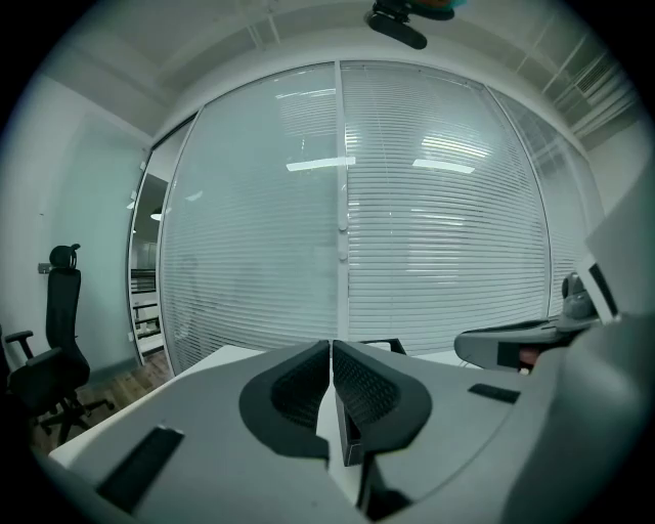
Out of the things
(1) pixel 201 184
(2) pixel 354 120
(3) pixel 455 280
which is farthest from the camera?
(1) pixel 201 184

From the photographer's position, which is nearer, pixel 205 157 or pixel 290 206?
pixel 290 206

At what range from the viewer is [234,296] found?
58.2cm

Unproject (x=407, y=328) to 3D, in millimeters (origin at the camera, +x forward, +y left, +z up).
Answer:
(494, -276, -234)

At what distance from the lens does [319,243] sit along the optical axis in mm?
539

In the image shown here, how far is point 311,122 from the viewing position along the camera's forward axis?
0.560 m

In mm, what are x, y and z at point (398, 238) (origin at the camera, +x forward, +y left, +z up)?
(507, -237, 82)

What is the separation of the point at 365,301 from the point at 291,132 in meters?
0.792

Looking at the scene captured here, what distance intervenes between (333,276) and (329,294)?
0.206 feet

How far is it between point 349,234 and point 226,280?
54.5 cm

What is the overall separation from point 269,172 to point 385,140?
50.1cm

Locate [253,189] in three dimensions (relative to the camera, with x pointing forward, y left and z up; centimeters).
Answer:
(58.4, 32.9, 31.2)

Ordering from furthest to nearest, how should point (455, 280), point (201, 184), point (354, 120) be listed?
point (201, 184) > point (354, 120) > point (455, 280)

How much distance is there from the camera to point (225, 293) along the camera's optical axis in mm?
589

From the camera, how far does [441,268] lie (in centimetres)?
48.2

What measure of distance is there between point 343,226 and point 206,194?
0.725 metres

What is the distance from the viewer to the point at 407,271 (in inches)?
19.68

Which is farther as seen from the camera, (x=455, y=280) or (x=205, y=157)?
(x=205, y=157)

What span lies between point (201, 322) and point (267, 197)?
69.2cm

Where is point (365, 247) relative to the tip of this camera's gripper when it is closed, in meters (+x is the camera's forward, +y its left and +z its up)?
(0.412, -0.114, 0.107)

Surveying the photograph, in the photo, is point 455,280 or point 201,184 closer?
point 455,280

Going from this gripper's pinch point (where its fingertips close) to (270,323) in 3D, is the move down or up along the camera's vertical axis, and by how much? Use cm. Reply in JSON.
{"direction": "down", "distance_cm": 18.6}

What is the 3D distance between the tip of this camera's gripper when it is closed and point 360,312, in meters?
0.437

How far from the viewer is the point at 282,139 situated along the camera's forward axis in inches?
22.64

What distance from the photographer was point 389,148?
516mm

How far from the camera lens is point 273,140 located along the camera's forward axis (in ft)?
1.908

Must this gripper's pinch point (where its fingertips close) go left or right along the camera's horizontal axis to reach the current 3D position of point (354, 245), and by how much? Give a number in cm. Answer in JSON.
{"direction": "right", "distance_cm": 7.6}
